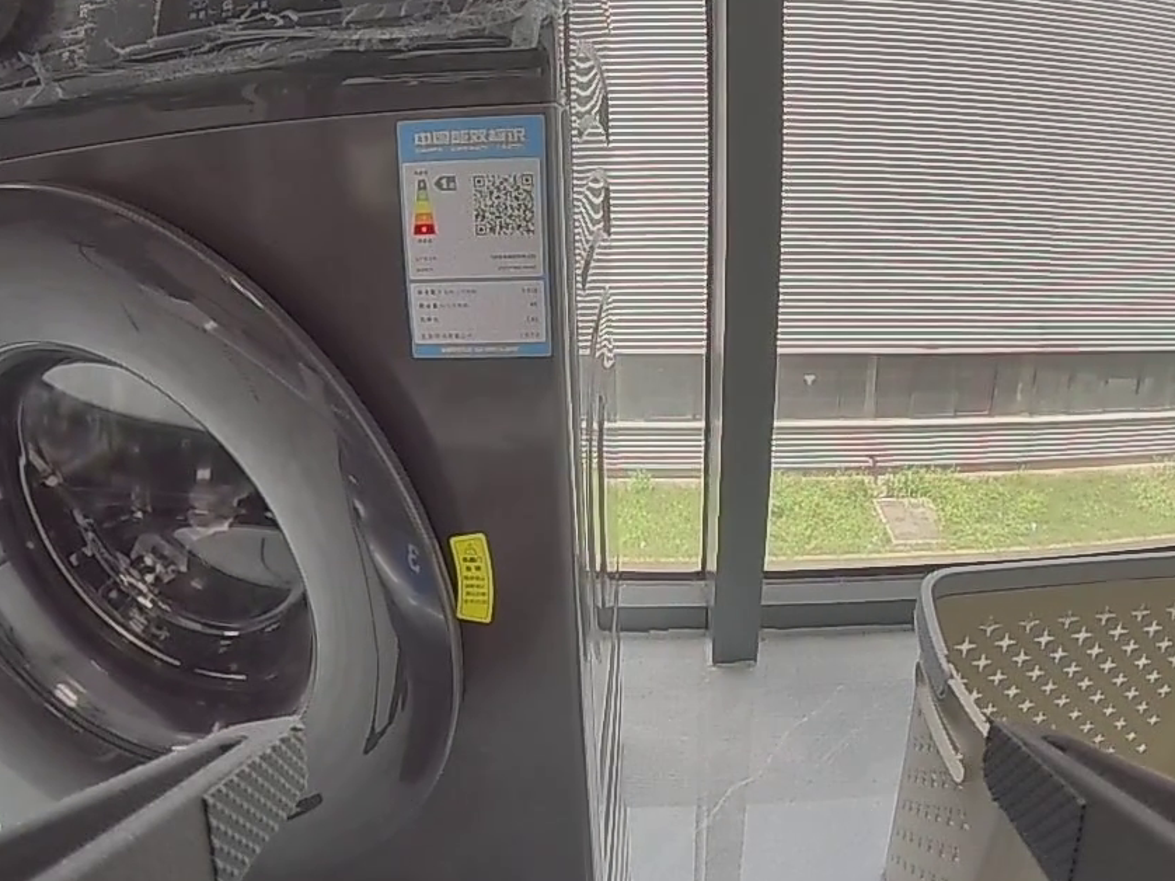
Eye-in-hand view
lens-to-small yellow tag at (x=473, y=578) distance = 0.367 m.
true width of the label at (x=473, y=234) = 0.065 m.
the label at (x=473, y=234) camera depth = 0.318 m.
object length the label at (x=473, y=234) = 0.110 m.
